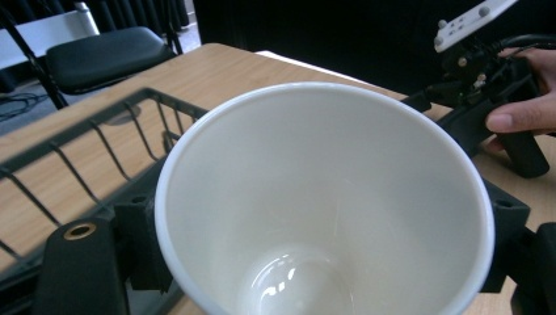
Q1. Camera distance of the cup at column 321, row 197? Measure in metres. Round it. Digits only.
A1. 0.10

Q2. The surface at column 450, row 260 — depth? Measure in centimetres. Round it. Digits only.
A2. 7

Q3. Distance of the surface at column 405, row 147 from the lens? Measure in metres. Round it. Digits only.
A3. 0.08

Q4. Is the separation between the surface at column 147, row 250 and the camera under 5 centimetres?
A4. No

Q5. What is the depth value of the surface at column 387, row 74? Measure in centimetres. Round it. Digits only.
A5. 114

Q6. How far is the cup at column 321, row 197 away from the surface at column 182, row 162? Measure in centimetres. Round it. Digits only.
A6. 5

